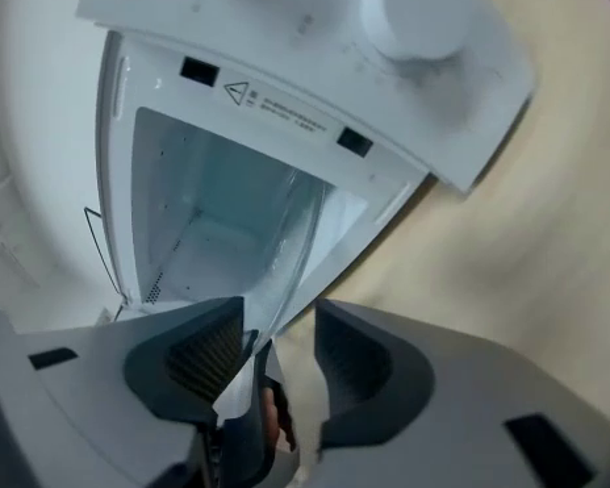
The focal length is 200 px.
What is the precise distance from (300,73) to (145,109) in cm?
11.0

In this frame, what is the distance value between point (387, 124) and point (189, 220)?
1.400 feet

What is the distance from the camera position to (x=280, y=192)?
41.9 cm

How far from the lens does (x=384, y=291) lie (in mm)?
177

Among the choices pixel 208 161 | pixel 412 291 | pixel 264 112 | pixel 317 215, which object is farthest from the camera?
pixel 208 161

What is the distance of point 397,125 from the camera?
86 millimetres

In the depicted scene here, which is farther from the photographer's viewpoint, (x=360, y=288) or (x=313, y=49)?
(x=360, y=288)

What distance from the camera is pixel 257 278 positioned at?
383mm

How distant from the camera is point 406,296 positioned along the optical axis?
0.514 feet

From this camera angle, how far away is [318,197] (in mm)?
243

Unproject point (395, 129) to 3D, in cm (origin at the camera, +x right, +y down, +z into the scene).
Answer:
(4.8, -5.6, 8.7)

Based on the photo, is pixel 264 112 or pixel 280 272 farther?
pixel 280 272

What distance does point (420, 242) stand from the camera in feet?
0.514

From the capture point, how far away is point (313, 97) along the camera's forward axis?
0.077 metres

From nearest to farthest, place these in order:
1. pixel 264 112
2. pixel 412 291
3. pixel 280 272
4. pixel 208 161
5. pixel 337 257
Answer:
pixel 264 112, pixel 412 291, pixel 337 257, pixel 280 272, pixel 208 161

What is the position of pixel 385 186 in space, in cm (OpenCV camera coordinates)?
(6.1, -4.1, 14.0)

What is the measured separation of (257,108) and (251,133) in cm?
1.5

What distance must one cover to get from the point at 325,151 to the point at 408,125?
2.03 inches

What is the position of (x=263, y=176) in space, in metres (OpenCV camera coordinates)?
(-0.086, -0.139, 0.392)

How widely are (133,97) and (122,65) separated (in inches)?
0.90

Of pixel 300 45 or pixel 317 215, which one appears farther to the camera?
pixel 317 215

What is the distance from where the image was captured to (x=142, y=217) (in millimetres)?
161

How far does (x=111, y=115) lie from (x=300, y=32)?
133 millimetres
